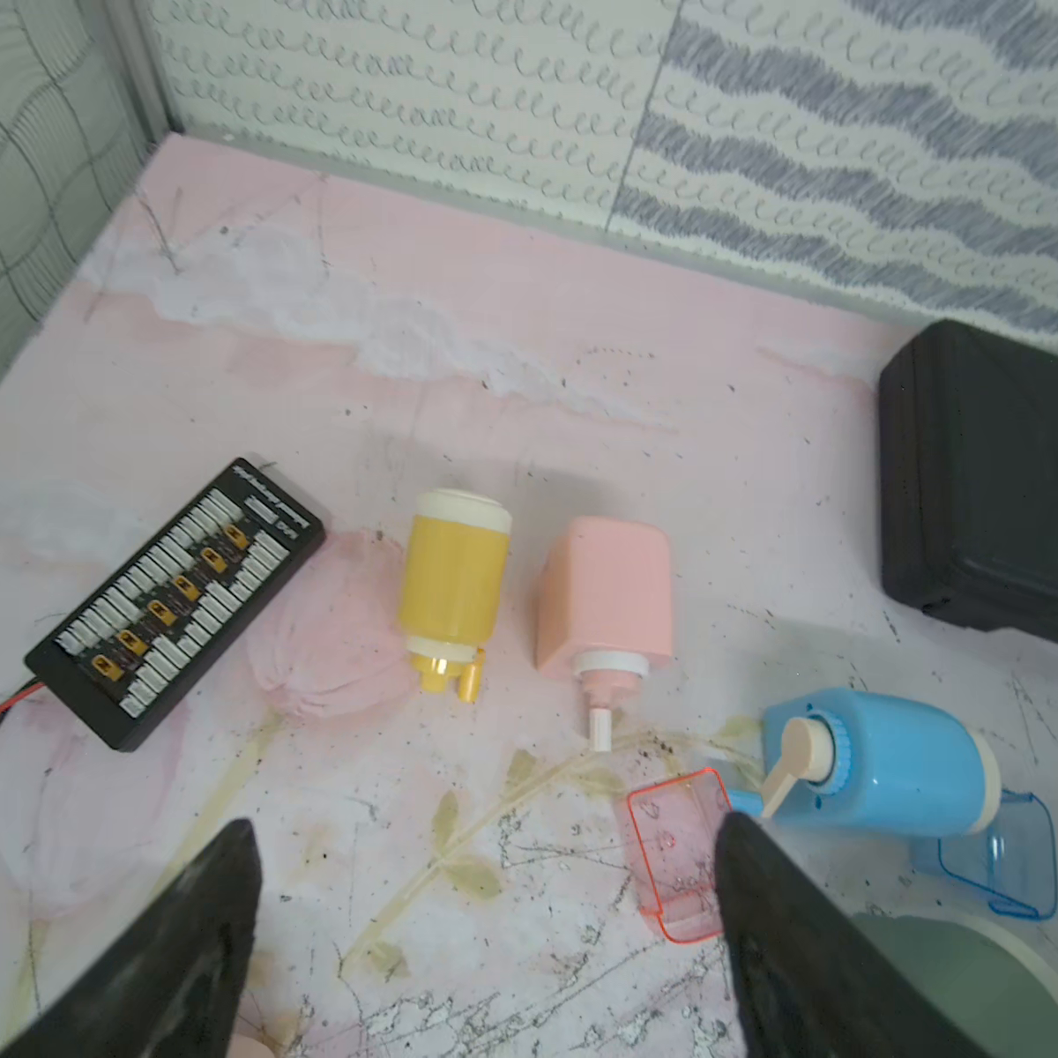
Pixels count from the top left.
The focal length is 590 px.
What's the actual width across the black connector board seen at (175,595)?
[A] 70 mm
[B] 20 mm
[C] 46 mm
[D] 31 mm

[A]

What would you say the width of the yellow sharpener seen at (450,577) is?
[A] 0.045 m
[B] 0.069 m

[A]

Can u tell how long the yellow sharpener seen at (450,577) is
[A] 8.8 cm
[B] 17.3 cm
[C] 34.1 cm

[A]

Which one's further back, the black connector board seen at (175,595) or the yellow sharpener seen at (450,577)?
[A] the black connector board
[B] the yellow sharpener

[A]

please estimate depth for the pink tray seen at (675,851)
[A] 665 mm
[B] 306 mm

[B]

